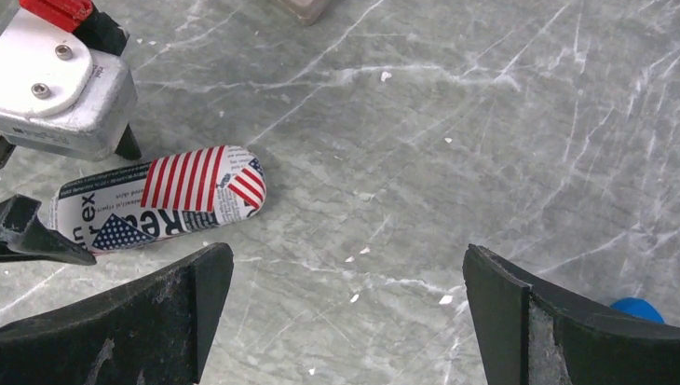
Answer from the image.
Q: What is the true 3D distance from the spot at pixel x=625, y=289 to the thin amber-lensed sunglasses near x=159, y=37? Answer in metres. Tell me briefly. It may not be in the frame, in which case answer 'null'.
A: null
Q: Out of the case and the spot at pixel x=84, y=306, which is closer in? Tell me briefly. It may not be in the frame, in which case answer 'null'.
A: The spot at pixel x=84, y=306.
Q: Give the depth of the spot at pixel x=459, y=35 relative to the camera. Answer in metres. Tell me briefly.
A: Around 0.350 m.
